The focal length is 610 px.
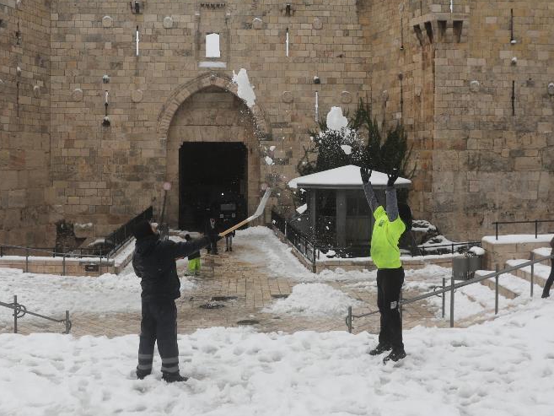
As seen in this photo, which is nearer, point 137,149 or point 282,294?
point 282,294

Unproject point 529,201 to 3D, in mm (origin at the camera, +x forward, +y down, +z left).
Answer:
(17171, -208, -6917)

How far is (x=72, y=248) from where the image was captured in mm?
19150

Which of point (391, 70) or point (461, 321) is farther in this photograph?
point (391, 70)

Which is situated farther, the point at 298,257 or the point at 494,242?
the point at 298,257

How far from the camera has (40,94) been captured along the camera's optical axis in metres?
18.2

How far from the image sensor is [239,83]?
1947cm

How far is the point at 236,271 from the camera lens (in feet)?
44.6

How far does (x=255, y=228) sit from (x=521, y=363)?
49.1ft

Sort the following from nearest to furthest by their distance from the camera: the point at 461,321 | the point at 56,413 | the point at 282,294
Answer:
the point at 56,413 < the point at 461,321 < the point at 282,294

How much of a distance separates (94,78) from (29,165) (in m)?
3.52

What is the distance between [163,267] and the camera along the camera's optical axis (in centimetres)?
544

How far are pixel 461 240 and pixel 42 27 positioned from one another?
45.5 feet

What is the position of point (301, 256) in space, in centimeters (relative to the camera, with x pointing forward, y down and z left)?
(1427, 110, -56)

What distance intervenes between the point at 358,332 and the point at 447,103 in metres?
10.2

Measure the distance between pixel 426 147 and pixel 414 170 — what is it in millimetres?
744

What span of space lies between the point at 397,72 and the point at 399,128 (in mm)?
2037

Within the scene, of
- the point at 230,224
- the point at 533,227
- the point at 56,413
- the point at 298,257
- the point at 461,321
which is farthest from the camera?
the point at 230,224

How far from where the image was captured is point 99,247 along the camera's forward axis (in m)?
17.7

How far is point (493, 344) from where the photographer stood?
241 inches

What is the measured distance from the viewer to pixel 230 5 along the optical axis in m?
19.3

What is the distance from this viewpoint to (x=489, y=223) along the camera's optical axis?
17.0 metres

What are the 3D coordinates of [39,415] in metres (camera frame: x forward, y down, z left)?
(4.61, 1.57, 1.80)
